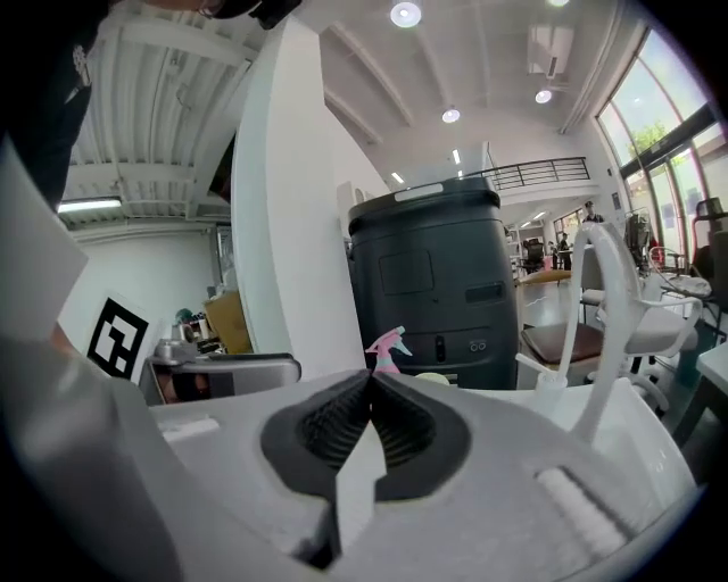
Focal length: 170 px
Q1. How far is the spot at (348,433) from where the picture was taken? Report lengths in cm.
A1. It's roughly 8 centimeters from the lens.

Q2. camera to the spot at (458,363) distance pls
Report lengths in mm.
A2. Approximately 483 millimeters.

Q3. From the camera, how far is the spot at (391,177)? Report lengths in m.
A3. It's about 5.21 meters away.

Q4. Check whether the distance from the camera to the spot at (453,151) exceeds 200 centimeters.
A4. Yes.

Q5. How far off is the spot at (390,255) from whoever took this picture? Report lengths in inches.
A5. The camera is 21 inches from the spot at (390,255).

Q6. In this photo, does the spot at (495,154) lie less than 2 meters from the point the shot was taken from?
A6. No.

